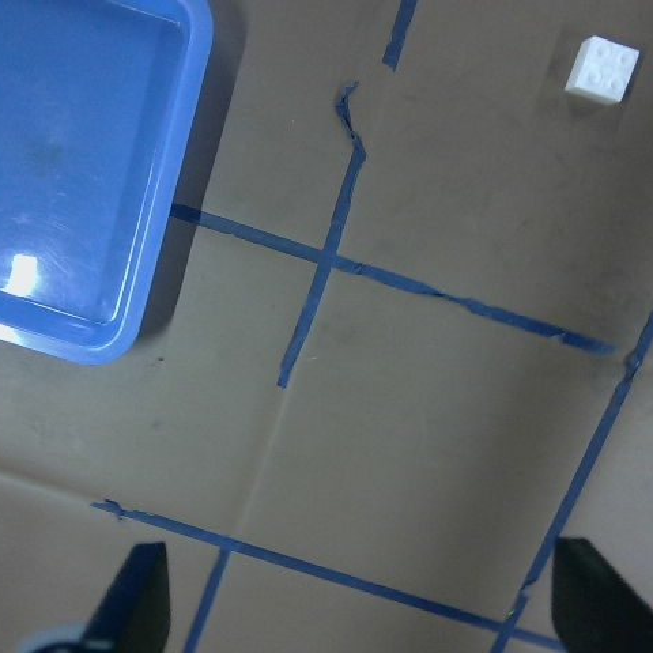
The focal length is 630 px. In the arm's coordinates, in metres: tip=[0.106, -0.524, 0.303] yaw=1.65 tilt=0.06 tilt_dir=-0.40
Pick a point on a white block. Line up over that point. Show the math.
White block: at (604, 64)
Spot straight below the gripper: (338, 337)
Gap right in the picture ≈ 0.172 m
Gap up in the picture ≈ 0.177 m
Picture right, in the arm's axes = (cos(yaw), sin(yaw)) = (cos(1.65), sin(1.65)) = (-0.079, 0.997)
Picture up, in the arm's axes = (-sin(yaw), cos(yaw)) = (-0.997, -0.079)
Move = gap right × picture right + gap up × picture up = 0.172 × (-0.079, 0.997) + 0.177 × (-0.997, -0.079) = (-0.190, 0.158) m
Target = tip + move = (0.106, -0.524) + (-0.190, 0.158) = (-0.084, -0.366) m
Length of the move = √((-0.190)² + 0.158²) = 0.247 m
Lined up before moving (within 0.02 m)? 0.247 ≥ 0.02, so no
